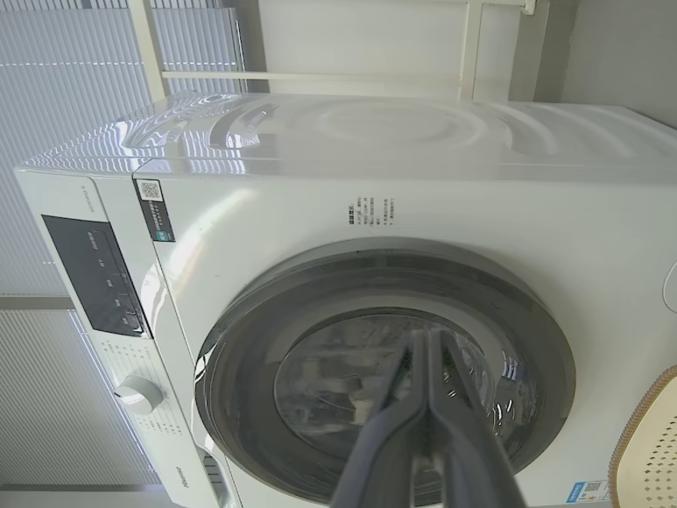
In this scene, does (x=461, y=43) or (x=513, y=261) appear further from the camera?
(x=461, y=43)

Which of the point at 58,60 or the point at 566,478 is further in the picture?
the point at 58,60

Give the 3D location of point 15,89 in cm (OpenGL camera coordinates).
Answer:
(-80.9, 41.4, -120.5)

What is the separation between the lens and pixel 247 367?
50.0cm

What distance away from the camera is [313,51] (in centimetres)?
108.7

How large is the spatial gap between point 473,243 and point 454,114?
0.866 ft

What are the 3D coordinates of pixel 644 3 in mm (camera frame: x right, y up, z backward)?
(504, 421, -633)

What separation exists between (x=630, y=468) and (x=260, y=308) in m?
0.51

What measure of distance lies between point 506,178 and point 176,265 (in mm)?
346

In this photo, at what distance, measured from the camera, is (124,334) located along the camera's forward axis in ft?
1.79

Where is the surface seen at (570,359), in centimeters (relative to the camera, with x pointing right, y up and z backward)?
(25.4, -11.6, -42.9)

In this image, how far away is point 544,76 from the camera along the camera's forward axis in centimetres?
91.1

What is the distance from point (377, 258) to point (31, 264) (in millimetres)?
1443

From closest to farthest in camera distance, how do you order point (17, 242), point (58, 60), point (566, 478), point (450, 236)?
point (450, 236)
point (566, 478)
point (58, 60)
point (17, 242)

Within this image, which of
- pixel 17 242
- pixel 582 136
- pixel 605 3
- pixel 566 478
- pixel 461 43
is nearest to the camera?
pixel 582 136

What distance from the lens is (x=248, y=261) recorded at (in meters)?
0.46

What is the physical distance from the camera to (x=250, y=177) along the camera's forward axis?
414 millimetres

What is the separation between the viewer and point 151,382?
22.72 inches

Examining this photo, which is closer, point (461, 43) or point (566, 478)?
point (566, 478)

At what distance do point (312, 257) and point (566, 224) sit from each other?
0.825ft

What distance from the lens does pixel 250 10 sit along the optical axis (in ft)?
3.49

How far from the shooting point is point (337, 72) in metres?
1.10

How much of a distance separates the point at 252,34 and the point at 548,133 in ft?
2.73
